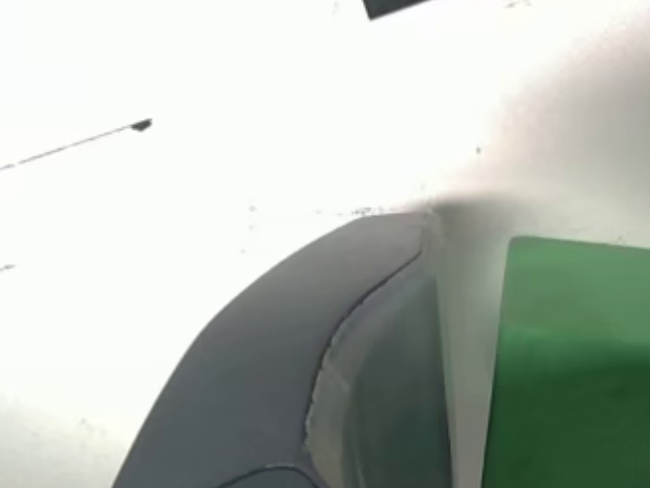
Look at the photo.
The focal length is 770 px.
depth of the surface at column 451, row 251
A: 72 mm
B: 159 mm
B
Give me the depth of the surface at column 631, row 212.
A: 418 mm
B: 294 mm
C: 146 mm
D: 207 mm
C
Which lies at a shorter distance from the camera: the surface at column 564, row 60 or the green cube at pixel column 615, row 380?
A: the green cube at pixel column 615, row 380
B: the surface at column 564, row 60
A
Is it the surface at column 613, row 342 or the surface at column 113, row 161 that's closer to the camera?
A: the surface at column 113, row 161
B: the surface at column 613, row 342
B
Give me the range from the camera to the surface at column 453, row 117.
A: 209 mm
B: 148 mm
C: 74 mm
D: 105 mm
B
